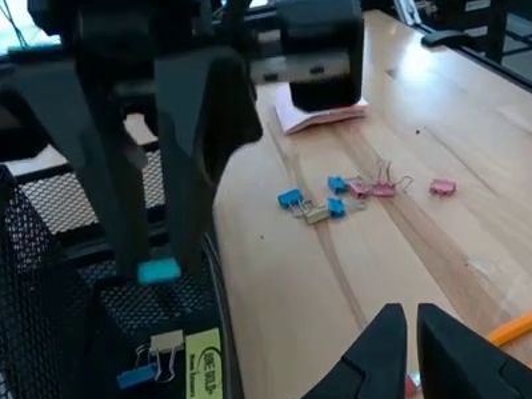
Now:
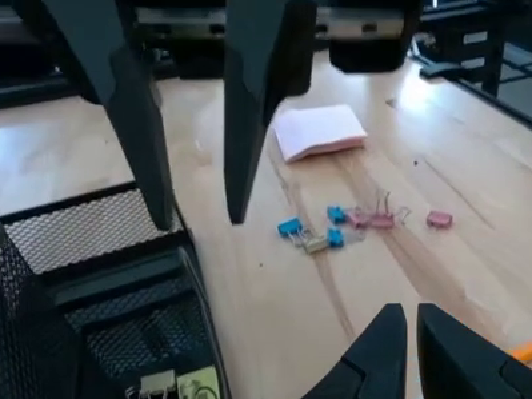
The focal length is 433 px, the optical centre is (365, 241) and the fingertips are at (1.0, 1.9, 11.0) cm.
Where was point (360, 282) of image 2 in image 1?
[362, 250]
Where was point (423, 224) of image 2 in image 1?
[426, 193]
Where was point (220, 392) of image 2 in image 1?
[224, 355]
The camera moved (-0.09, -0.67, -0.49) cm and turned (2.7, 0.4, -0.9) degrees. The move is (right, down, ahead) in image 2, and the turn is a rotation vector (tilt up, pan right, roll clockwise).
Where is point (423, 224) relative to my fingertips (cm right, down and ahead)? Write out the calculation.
In image 1: (426, 193)
Lens distortion: small
With the camera's turn undone = (426, 193) rotated by (-2.7, -0.4, 0.9) degrees = (423, 215)
Parallax in y = 215 - 224 = -9 px, too small to triangulate
Depth: about 29.9 cm
Right of the camera = (x - centre x) * depth / focal length = (423 - 365) * 29.9 / 433 = 4.0 cm
Down from the camera = (y - centre y) * depth / focal length = (224 - 241) * 29.9 / 433 = -1.2 cm
Offset = (right, down, depth) - fingertips = (4.0, -1.2, 29.9) - (1.0, 1.9, 11.0) = (3.0, -3.1, 18.9) cm
If I closed now, would that point be between the fingertips? no
